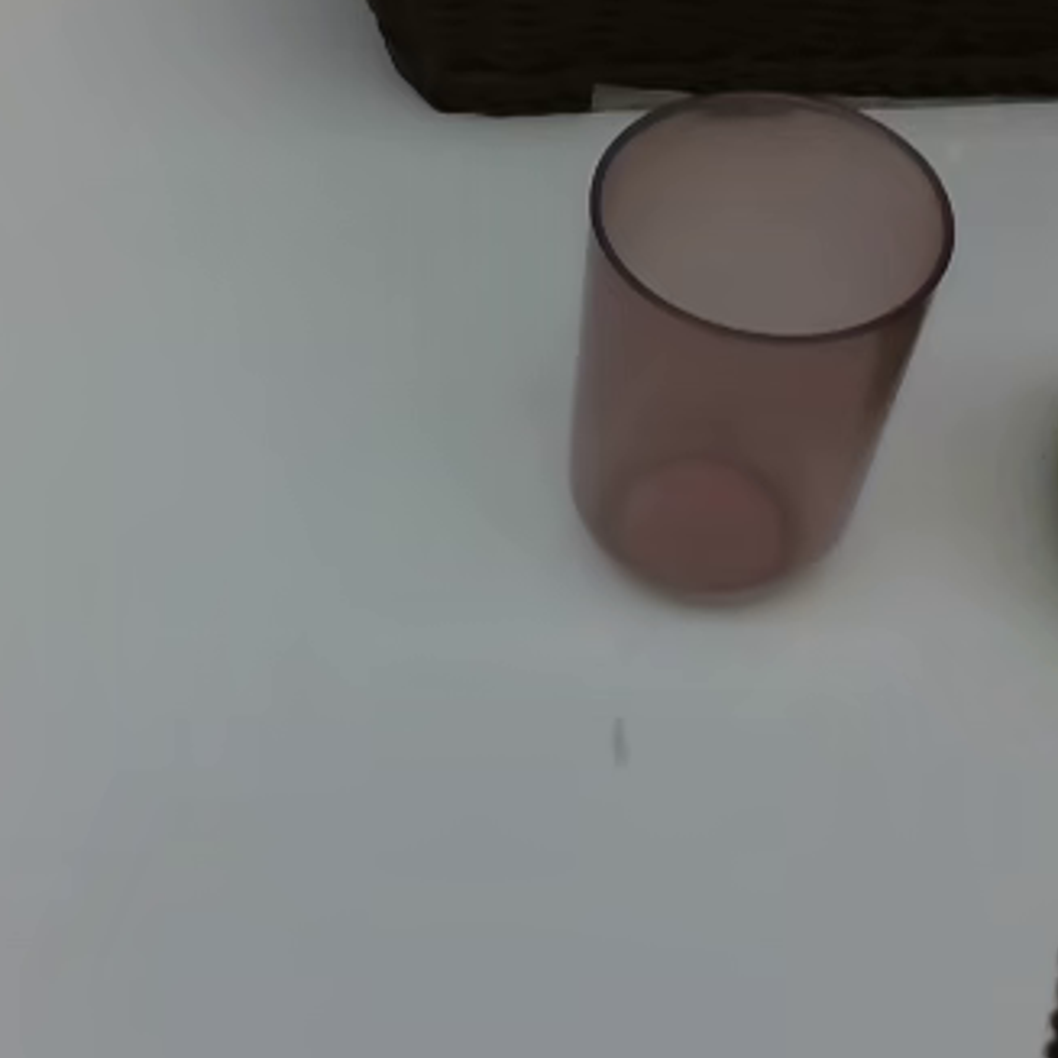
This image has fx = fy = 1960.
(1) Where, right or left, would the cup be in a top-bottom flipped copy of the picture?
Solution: Right.
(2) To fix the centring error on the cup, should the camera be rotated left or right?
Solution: Right.
